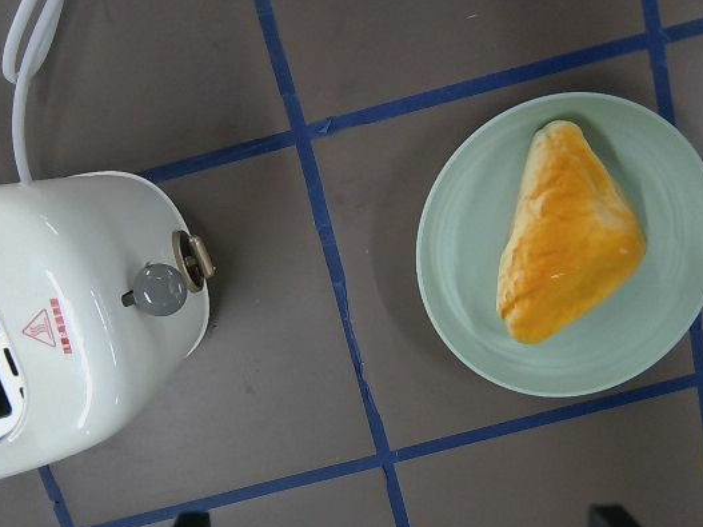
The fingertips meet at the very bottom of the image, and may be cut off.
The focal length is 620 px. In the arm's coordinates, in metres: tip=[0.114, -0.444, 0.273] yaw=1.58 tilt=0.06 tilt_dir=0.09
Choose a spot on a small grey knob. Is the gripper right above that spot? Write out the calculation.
Small grey knob: at (158, 291)
Where the gripper would land: (366, 319)
Gap right in the image ~ -0.099 m
Gap up in the image ~ 0.043 m
Image right, in the arm's axes = (cos(yaw), sin(yaw)) = (cos(1.58), sin(1.58)) = (-0.009, 1.000)
Image up, in the arm's axes = (-sin(yaw), cos(yaw)) = (-1.000, -0.009)
Move = gap right * image right + gap up * image up = -0.099 * (-0.009, 1.000) + 0.043 * (-1.000, -0.009) = (-0.042, -0.099) m
New position = tip + move = (0.114, -0.444) + (-0.042, -0.099) = (0.072, -0.543) m
Length of the move = sqrt((-0.042)**2 + (-0.099)**2) = 0.108 m
Lined up (within 0.02 m)? 0.108 >= 0.02, so no
